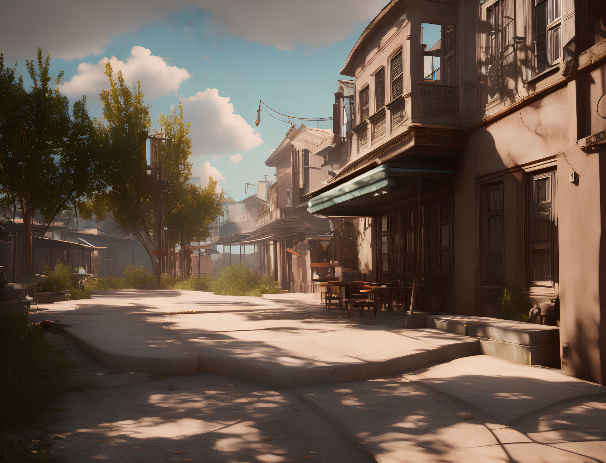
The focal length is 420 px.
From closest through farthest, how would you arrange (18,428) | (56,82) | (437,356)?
(18,428)
(437,356)
(56,82)

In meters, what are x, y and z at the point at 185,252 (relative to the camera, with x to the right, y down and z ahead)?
(-7.75, 1.40, 27.73)

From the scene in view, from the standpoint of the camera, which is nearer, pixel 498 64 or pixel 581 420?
pixel 581 420

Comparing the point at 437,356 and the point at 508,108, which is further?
the point at 508,108

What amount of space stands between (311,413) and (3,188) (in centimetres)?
1548

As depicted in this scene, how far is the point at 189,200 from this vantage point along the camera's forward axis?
26.0m

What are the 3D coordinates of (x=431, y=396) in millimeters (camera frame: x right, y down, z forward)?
(1336, 1717, 4371)

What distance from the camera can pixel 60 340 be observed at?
22.7 ft

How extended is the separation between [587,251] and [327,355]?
11.2ft

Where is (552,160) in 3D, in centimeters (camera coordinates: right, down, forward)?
(386, -111, 652)

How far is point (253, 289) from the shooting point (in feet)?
60.7

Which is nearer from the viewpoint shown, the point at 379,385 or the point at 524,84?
the point at 379,385

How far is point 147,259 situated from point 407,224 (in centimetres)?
3337

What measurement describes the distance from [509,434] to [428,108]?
7431 millimetres

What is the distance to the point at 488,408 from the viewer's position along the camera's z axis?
400 cm

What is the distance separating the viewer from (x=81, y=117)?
15859 mm

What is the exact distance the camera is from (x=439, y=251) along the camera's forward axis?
991cm

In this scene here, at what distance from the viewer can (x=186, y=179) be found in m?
26.4

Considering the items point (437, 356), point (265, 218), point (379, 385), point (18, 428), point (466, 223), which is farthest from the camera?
point (265, 218)

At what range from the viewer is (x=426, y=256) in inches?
390

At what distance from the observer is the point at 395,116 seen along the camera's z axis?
10.6 meters

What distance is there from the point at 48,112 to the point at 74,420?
1368 centimetres

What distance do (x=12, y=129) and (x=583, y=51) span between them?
15.4 meters
